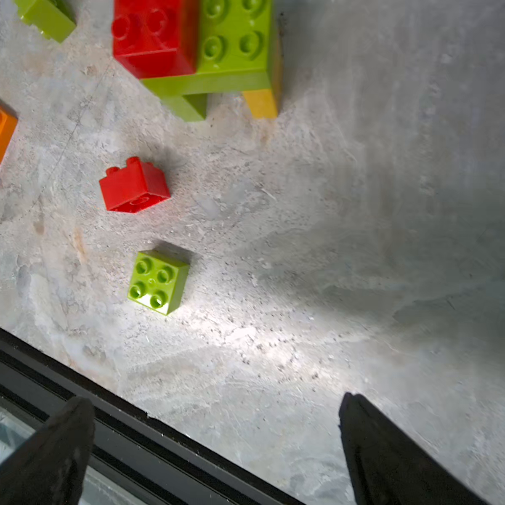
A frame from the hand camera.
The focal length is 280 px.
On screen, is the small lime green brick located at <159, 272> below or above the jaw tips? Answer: above
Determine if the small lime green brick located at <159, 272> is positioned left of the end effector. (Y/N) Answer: Y
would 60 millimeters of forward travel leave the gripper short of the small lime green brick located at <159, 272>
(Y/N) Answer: Y
